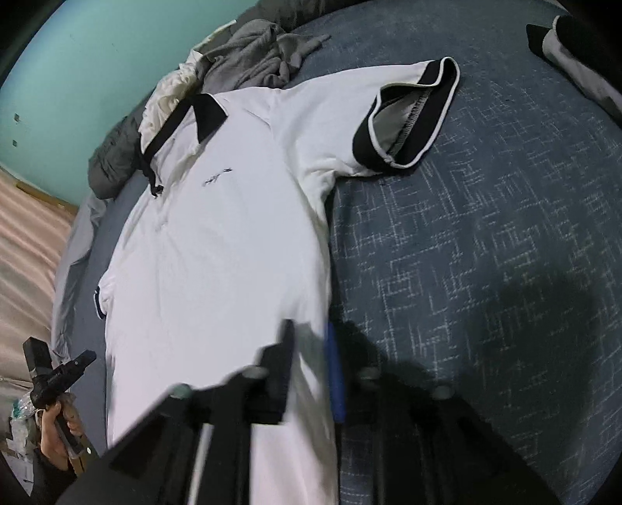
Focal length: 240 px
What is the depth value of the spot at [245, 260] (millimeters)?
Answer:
It's roughly 162 millimeters from the lens.
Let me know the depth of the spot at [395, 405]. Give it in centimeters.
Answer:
The depth is 6.1 centimeters.
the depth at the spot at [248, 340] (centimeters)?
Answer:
Approximately 14.0 centimeters.
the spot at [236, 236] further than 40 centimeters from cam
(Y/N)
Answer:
N
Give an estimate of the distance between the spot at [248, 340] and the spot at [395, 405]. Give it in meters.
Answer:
~0.103 meters
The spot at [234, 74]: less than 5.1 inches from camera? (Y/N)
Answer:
N
